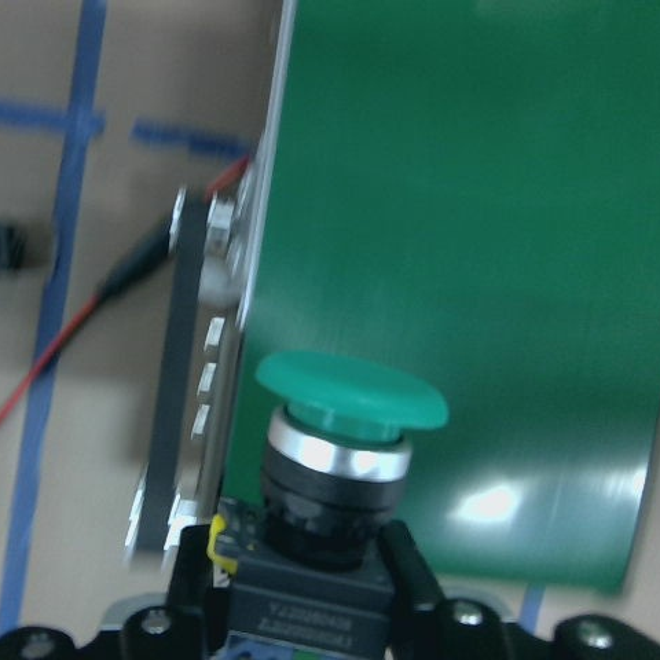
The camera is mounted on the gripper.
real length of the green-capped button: 1.3 in.
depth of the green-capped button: 4.2 in.
